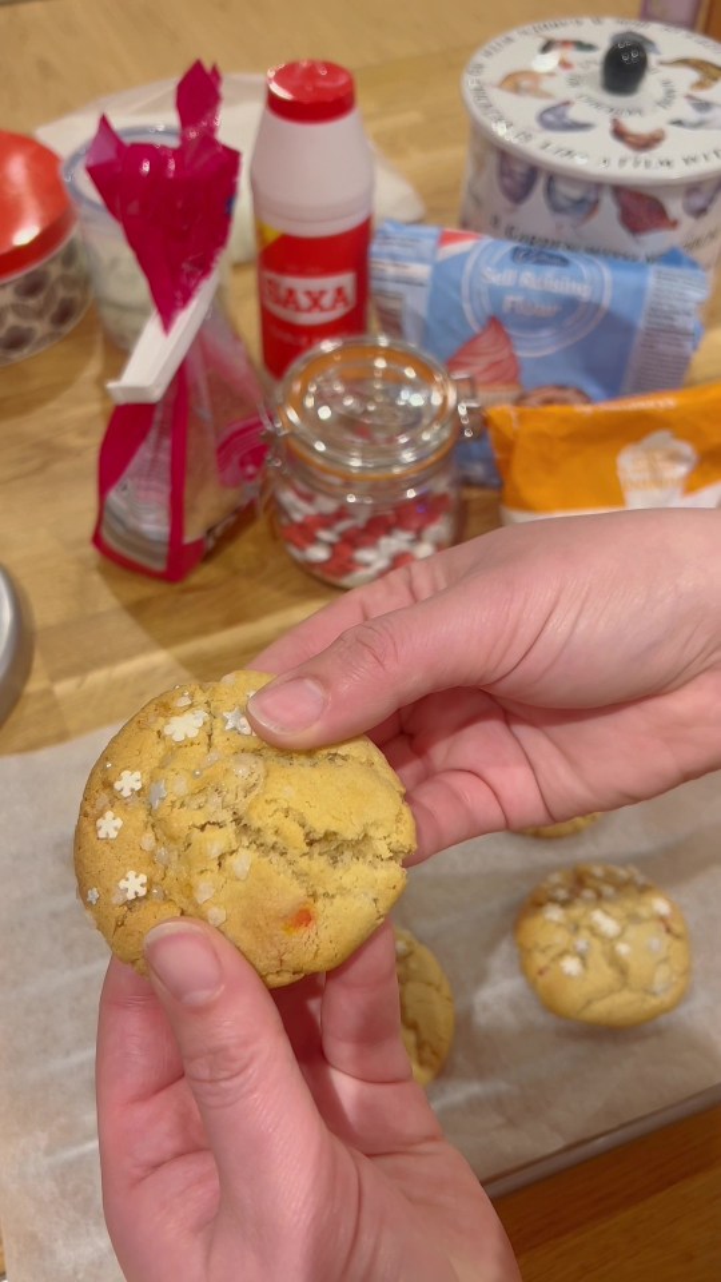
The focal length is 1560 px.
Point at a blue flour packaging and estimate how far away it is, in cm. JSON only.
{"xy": [534, 321], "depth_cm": 83.1}
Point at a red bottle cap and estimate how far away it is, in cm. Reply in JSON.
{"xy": [310, 91], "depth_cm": 79.0}
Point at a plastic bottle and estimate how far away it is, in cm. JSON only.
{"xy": [310, 210], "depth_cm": 81.4}
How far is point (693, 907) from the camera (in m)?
0.756
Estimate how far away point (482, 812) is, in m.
0.712
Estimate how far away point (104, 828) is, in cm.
60.6
